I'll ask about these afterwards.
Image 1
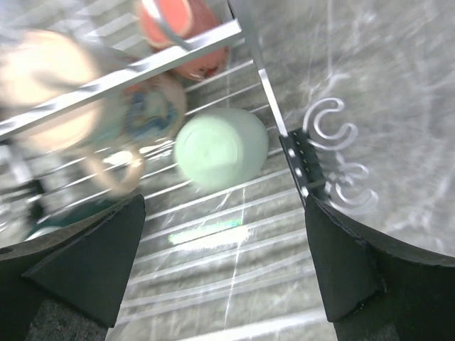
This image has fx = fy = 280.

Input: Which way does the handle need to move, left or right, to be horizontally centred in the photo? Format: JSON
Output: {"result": "right"}
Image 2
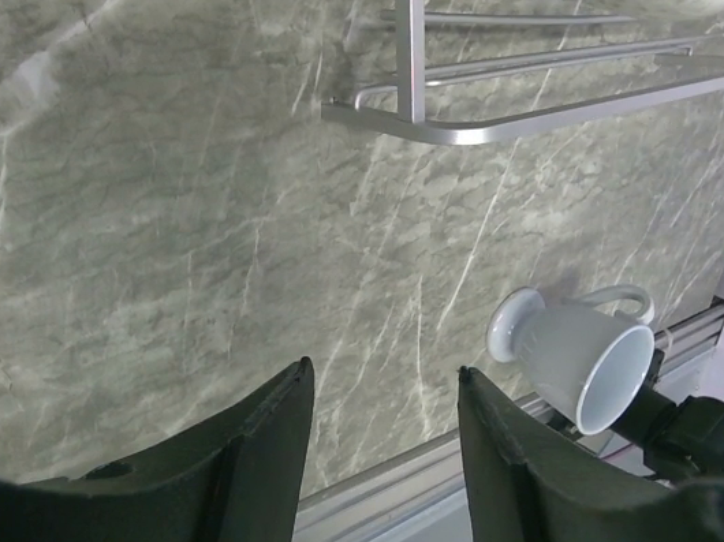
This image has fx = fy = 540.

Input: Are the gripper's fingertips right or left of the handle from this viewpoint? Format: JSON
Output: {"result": "left"}
